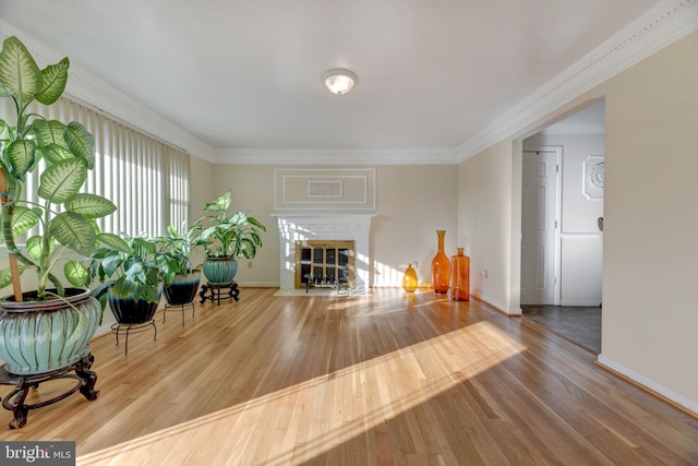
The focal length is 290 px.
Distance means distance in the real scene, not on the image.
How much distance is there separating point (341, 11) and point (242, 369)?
252cm

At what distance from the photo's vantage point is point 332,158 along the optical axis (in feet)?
16.5

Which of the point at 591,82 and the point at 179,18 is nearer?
the point at 179,18

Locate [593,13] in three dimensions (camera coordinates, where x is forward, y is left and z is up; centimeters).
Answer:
(177, -151, 135)

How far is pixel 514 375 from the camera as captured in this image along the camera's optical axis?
2072mm

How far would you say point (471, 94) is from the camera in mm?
2863

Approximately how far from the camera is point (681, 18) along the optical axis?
1.67 m

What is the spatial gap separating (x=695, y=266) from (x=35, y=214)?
3728 mm

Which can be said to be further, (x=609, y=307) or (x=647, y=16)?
(x=609, y=307)

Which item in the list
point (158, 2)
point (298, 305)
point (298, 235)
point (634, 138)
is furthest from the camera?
point (298, 235)

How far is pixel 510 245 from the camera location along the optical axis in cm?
349

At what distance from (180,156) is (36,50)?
2106mm

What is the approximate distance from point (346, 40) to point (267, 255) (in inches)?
153

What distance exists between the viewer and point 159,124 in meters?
3.55

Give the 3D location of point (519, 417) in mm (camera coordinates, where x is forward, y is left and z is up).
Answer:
(1609, -957, -1033)

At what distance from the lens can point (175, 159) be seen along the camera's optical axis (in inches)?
159

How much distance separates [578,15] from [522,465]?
8.29ft

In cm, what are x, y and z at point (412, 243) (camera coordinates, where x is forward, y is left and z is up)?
(510, -113, -19)

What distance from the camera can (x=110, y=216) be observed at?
2.92 m

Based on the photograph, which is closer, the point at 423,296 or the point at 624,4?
the point at 624,4

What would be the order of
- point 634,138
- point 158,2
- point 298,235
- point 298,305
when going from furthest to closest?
point 298,235 > point 298,305 > point 634,138 > point 158,2

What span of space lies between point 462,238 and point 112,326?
4709 millimetres

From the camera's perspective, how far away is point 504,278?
3.60 m
